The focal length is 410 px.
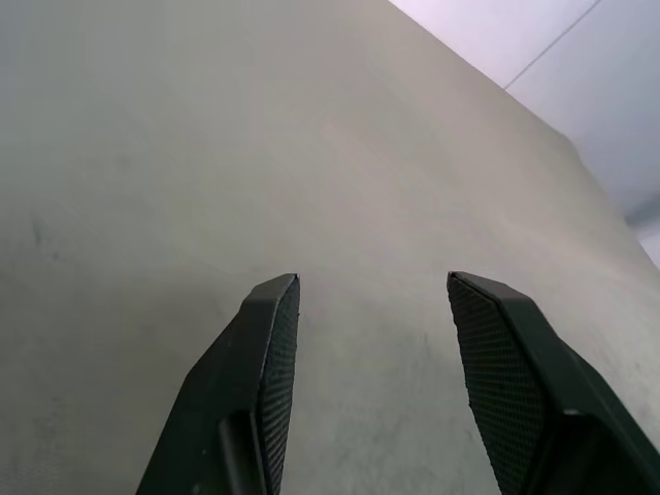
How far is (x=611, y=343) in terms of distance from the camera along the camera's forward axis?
0.37 metres

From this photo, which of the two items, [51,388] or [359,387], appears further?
[359,387]

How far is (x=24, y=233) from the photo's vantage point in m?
0.13

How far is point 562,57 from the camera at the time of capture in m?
0.74

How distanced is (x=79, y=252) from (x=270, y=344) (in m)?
0.10

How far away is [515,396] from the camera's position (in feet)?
0.22

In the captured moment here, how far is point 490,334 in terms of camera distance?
0.256 feet

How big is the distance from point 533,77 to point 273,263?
2.584ft

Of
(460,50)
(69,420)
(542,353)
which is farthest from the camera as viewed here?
(460,50)

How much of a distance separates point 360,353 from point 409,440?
41 mm

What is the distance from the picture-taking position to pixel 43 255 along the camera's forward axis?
12.7 centimetres

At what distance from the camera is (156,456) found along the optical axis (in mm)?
58

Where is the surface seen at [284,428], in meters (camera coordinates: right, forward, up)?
(-0.009, 0.081, -0.036)

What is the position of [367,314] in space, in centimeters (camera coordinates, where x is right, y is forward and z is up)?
(1.7, 19.6, -3.1)

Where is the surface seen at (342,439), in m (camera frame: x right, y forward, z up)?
(0.004, 0.151, -0.071)

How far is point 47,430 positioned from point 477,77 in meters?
0.80

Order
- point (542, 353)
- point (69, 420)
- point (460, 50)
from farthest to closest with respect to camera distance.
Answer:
point (460, 50) → point (69, 420) → point (542, 353)

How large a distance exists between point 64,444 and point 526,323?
112 mm

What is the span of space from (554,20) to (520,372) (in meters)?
0.83

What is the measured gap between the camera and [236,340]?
70 mm

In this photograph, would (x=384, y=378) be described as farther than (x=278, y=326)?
Yes

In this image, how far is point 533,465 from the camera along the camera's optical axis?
6.4cm
